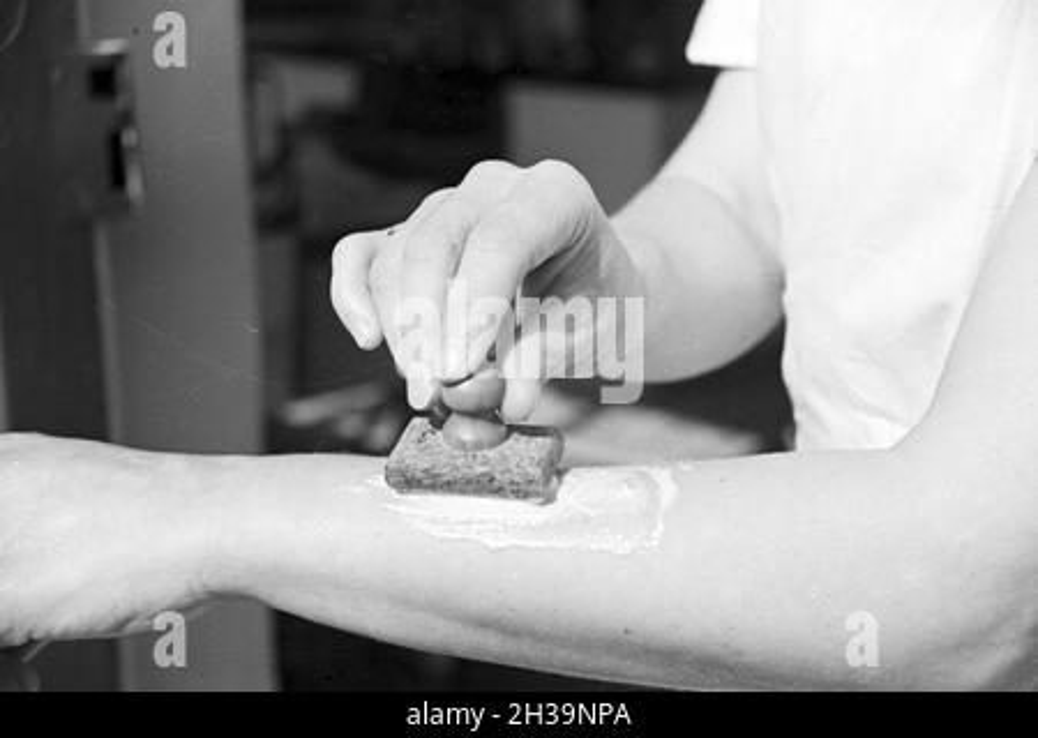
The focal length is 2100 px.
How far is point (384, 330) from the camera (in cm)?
70.0
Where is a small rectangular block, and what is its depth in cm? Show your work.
Position in the image: (476, 469)
Edges: (386, 462), (557, 467)
Apparent size = √((557 - 386)² + (467 - 462)²) = 171 px
Real size ≈ 5.6 cm
Depth = focal length × real size / apparent size = 2100 × 5.6 / 171 = 68.8 cm
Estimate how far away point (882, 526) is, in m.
0.672
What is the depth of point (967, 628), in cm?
67.5
